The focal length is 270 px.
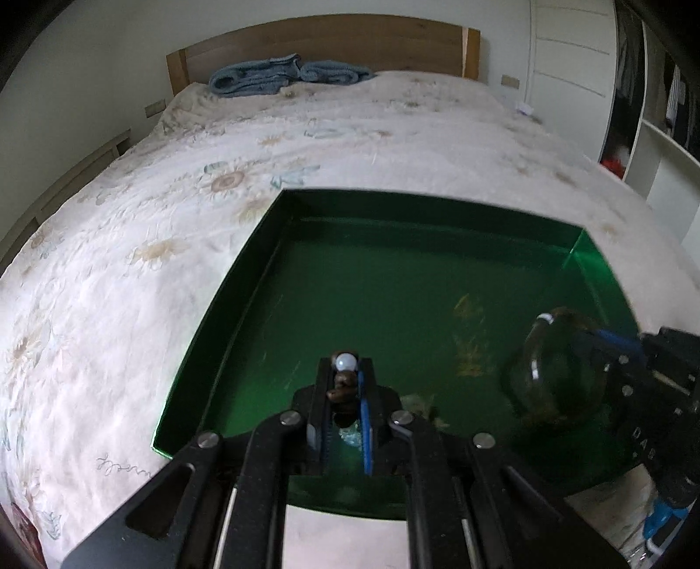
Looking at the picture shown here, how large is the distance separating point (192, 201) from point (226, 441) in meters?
0.321

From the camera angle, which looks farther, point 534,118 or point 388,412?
point 534,118

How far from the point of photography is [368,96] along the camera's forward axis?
0.801 m

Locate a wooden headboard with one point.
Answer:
(324, 44)

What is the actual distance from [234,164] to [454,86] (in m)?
1.153

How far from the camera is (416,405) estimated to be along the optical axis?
12.9 cm

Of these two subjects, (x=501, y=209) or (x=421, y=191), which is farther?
(x=421, y=191)

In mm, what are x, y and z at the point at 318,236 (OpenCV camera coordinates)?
(-23, -49, 221)

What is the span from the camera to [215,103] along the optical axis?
0.849 metres

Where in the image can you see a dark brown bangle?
(536,372)

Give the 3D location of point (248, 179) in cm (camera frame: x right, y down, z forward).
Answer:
(-13.0, -15.2, 31.6)

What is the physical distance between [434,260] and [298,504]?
0.184 metres

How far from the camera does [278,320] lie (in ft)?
0.550

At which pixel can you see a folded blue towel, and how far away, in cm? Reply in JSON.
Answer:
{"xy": [285, 75], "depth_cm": 86.2}

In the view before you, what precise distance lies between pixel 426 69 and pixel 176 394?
5.624ft

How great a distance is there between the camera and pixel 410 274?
0.191 meters

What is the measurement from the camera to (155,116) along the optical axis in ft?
3.619

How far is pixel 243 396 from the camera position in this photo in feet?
0.437

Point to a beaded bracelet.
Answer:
(346, 385)

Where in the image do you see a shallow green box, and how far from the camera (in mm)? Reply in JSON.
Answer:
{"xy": [228, 289], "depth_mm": 150}

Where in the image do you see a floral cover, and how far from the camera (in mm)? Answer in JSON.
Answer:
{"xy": [175, 219], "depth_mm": 264}

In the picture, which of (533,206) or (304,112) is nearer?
(533,206)

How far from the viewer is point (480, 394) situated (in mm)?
129
